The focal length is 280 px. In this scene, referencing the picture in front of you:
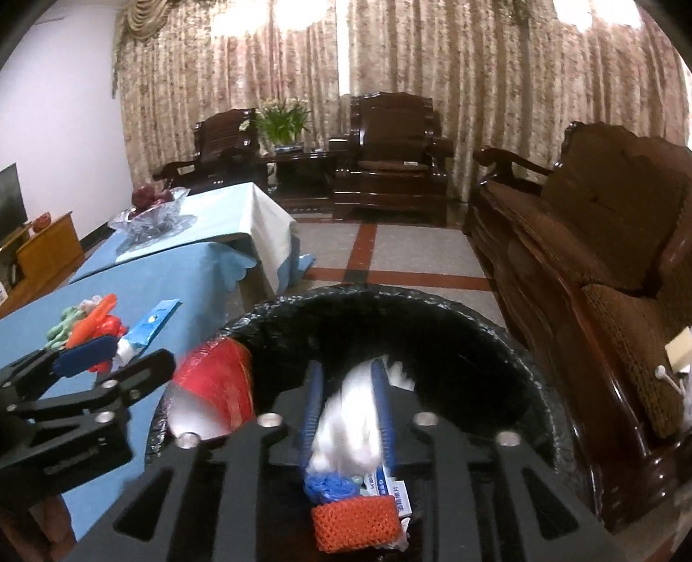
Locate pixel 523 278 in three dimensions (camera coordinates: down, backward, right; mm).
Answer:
(-17, -836, 631)

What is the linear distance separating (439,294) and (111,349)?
3.886 ft

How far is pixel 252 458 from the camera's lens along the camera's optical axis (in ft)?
0.194

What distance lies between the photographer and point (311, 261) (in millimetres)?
1419

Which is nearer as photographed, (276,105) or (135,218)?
(135,218)

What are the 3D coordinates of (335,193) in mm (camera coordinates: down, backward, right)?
(-611, -1854, -76)

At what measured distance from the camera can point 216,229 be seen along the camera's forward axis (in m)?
0.588

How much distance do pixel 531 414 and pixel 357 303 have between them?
0.205 m

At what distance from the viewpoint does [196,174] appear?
7.380 ft

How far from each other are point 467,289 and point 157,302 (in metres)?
1.198

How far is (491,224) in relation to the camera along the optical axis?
120.4cm

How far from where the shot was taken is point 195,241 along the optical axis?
548 millimetres

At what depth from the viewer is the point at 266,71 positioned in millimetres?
2008

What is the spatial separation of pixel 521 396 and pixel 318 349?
0.698 ft

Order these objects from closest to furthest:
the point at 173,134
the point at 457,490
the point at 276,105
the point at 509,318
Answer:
1. the point at 457,490
2. the point at 509,318
3. the point at 276,105
4. the point at 173,134

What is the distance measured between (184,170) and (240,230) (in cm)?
249.0

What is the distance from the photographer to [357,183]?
1.796 m

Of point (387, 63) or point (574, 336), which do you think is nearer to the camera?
point (574, 336)

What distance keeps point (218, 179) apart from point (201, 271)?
1.891 metres

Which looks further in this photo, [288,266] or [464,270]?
[464,270]

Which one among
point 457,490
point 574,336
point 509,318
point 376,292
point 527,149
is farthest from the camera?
point 527,149

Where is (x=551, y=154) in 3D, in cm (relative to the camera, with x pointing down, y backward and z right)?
(-110.2, -166.3, 172.8)

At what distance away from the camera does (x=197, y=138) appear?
227.6 cm
